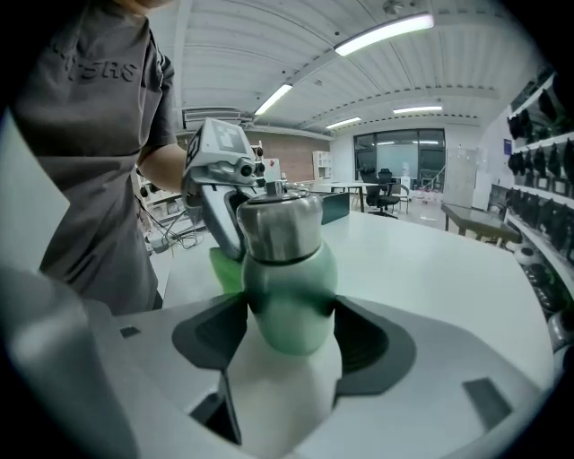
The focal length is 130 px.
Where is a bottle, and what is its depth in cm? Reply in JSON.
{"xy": [288, 270], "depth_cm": 6.5}
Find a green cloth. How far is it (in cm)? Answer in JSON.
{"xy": [228, 270], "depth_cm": 14.6}
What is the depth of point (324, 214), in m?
0.390
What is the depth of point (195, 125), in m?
2.431
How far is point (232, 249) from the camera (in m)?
0.137
